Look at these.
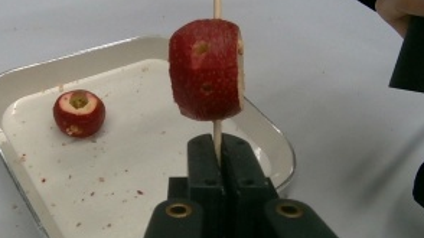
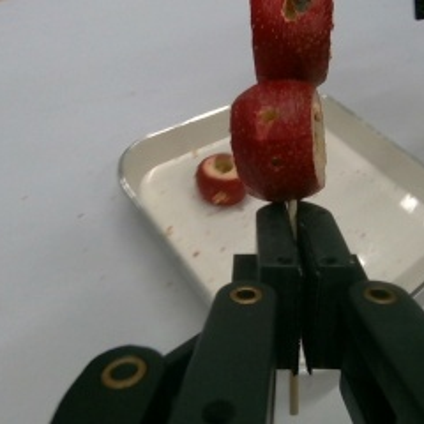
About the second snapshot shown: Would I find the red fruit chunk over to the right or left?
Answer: Right.
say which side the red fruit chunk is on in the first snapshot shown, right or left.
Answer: Left.
